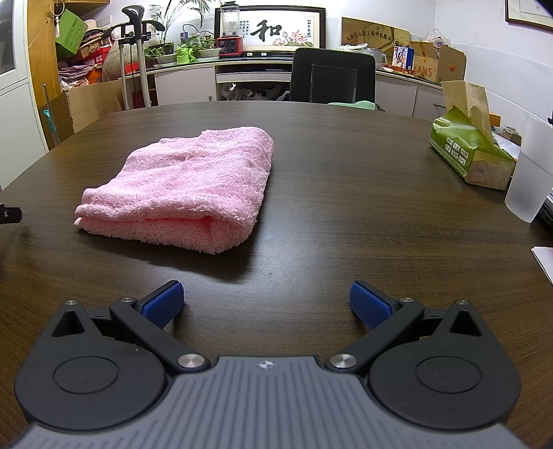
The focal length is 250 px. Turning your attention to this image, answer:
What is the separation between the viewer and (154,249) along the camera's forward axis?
0.615ft

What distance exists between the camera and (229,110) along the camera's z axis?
49.7cm

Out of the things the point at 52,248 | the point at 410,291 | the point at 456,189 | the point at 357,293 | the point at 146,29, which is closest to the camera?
the point at 357,293

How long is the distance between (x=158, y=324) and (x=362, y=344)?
84mm

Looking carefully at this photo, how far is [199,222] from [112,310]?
10.9 centimetres

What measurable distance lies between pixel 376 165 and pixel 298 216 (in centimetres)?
15.6

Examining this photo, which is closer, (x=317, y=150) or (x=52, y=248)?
(x=52, y=248)

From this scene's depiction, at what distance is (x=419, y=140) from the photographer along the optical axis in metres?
0.402

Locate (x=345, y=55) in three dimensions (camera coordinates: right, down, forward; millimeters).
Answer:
(400, -885, 1081)

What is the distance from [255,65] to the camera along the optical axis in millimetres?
1367

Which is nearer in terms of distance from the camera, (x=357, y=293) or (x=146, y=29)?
(x=357, y=293)

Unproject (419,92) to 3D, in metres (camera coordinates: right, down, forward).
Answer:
(0.959, -0.854, 1.268)

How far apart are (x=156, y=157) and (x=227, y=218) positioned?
0.145 metres

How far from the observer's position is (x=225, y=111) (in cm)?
49.7

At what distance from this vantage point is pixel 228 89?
1.455m

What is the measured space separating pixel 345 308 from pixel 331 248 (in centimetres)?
5.3

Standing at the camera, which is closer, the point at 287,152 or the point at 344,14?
the point at 287,152

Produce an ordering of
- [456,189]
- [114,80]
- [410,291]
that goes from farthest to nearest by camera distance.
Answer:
1. [114,80]
2. [456,189]
3. [410,291]

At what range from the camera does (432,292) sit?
15.3cm

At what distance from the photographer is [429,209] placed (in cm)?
23.2

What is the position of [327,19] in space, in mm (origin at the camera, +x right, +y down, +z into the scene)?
(460, -1606, 1487)

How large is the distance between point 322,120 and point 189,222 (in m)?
0.359

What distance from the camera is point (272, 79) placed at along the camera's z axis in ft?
4.547
